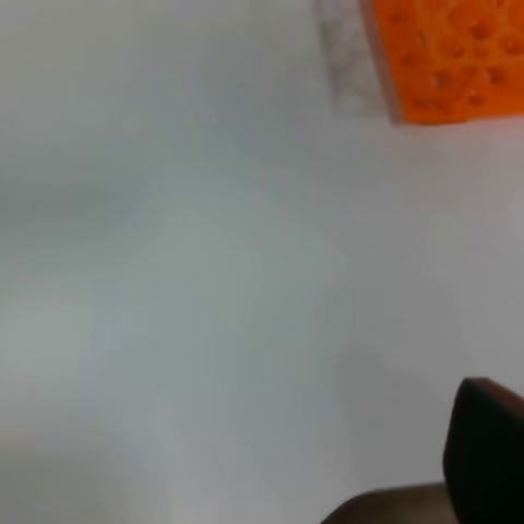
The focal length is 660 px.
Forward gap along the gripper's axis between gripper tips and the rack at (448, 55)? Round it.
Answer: Approximately 12 inches
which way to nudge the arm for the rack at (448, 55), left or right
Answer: Right
